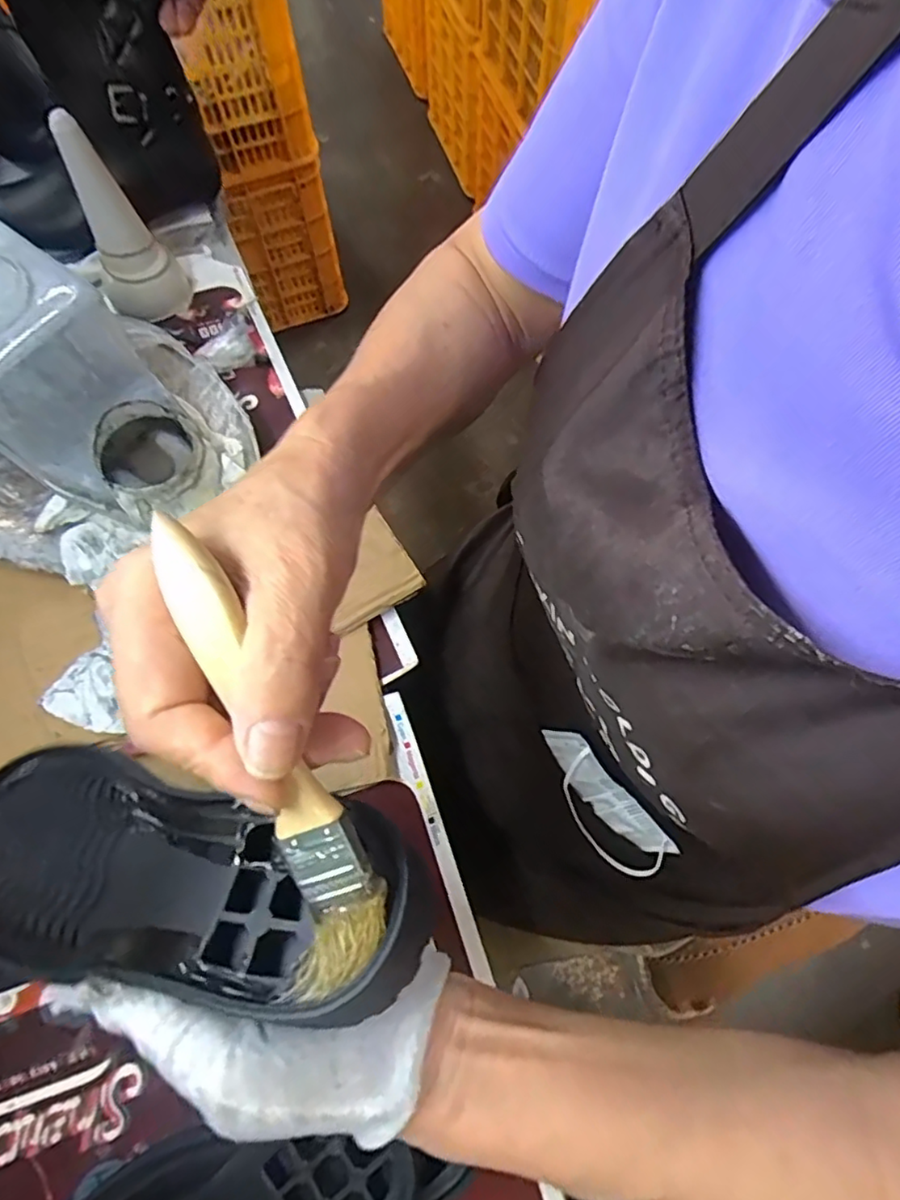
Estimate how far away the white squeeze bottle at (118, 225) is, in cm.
48.0
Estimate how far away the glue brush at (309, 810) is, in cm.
16.9
